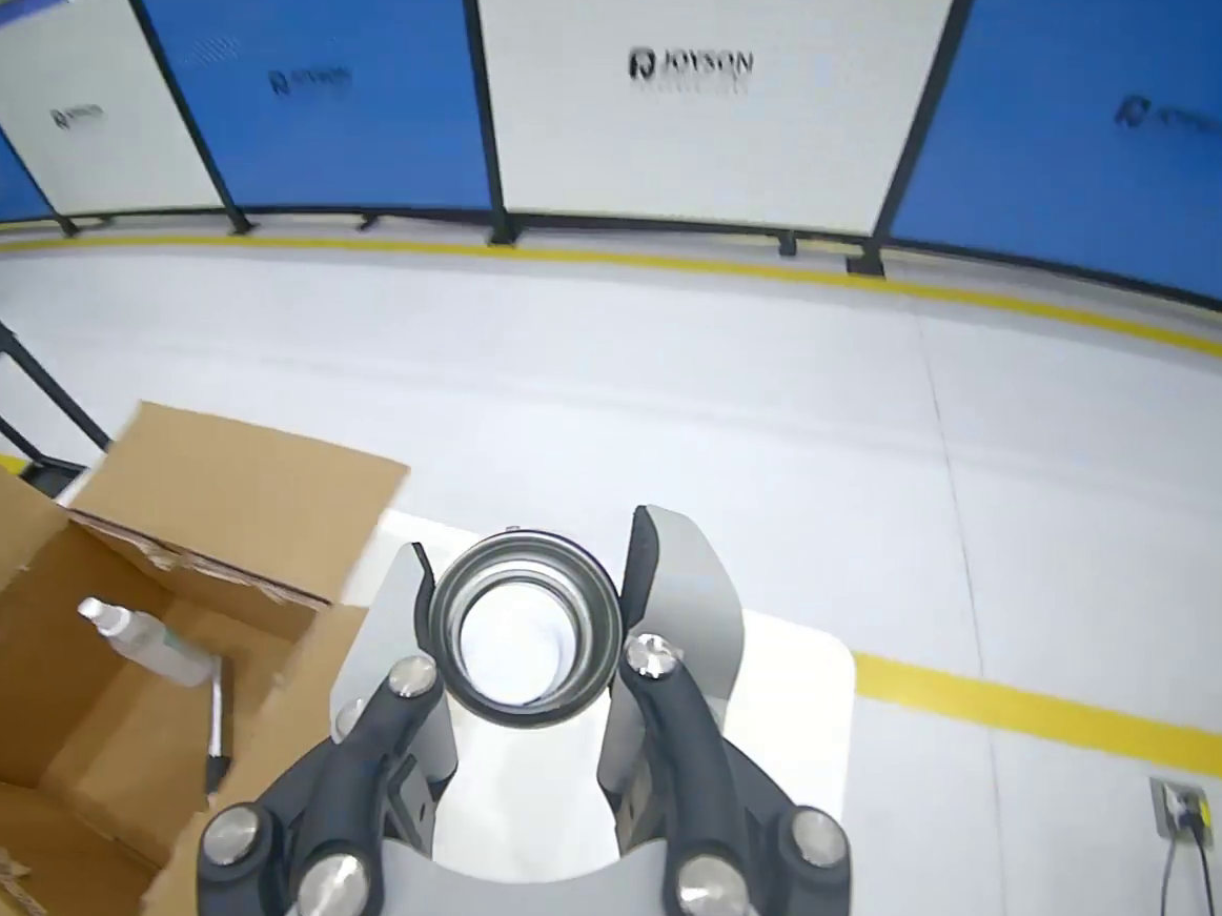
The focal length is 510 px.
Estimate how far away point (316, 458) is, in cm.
40.4
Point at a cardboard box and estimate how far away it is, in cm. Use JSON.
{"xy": [45, 769], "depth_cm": 44.8}
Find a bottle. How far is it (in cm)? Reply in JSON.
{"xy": [135, 634], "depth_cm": 40.6}
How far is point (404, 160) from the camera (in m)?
2.106
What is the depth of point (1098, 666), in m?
1.011
